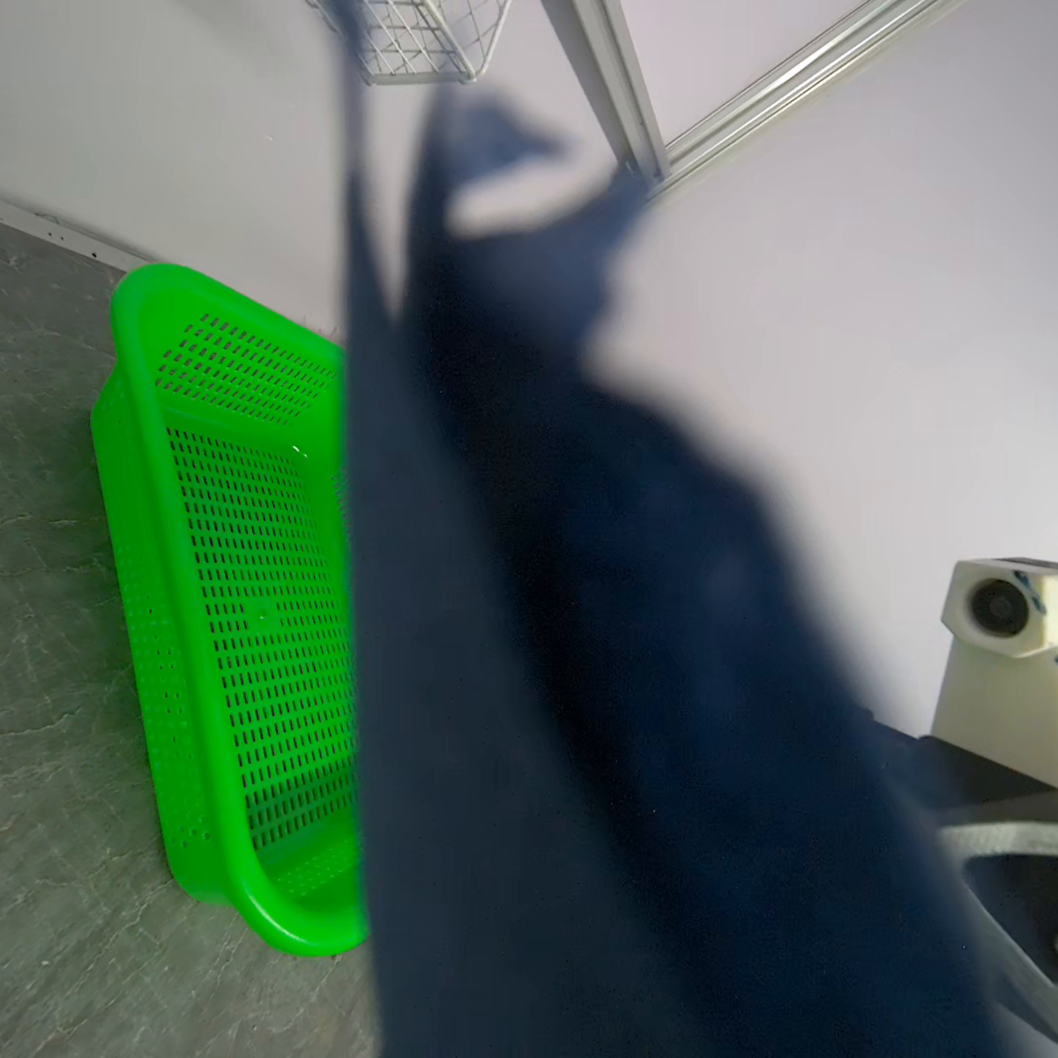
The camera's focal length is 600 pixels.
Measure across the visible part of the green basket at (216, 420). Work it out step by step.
Physical span ≈ 33.8 cm
Opposite edges: (211, 280), (239, 911)
Apparent span = √((239 - 211)² + (911 - 280)²) = 632 px
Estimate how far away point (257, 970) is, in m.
0.337
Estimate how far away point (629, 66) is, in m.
0.498
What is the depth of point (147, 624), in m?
0.326
